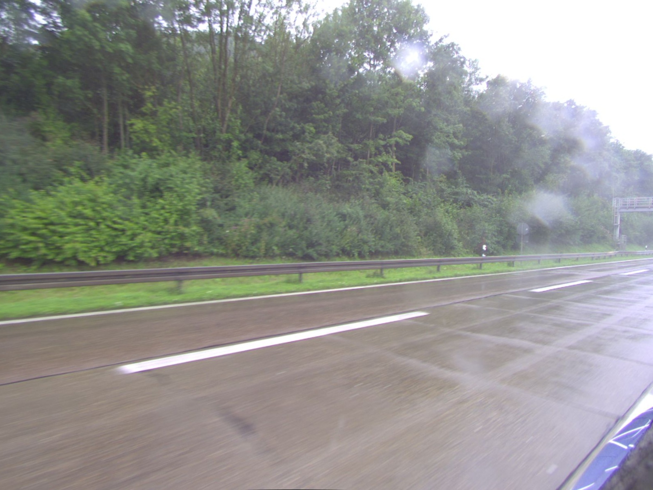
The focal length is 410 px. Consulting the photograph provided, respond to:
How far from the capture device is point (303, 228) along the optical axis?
18.8 meters

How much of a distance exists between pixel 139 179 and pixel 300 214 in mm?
7452

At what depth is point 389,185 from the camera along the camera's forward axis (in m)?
27.6

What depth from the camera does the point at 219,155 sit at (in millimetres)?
23183

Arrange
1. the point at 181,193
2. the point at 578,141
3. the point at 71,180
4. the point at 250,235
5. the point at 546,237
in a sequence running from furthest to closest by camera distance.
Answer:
the point at 578,141 → the point at 546,237 → the point at 250,235 → the point at 181,193 → the point at 71,180

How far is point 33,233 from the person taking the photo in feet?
37.9

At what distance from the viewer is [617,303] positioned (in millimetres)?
10474

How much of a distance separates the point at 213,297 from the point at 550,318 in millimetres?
7425

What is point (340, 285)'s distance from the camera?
1312 centimetres

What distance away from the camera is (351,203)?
24316 mm

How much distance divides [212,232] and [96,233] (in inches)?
186

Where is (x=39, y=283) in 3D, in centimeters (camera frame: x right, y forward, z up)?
(-577, 775, -74)

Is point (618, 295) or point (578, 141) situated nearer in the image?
point (618, 295)

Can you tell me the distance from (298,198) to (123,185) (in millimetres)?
9722

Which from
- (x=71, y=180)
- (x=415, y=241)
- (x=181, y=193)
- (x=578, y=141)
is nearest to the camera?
(x=71, y=180)

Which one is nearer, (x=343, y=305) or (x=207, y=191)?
(x=343, y=305)

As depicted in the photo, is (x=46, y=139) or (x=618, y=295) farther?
(x=46, y=139)

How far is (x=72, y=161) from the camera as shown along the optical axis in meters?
14.3

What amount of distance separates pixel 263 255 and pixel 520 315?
11511 mm

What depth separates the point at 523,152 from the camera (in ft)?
160

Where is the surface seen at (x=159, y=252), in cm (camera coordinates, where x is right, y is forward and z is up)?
(-605, 1427, -24)

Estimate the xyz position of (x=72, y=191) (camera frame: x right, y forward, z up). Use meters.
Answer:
(-8.18, 12.45, 1.65)

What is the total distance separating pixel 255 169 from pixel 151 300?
16106 mm
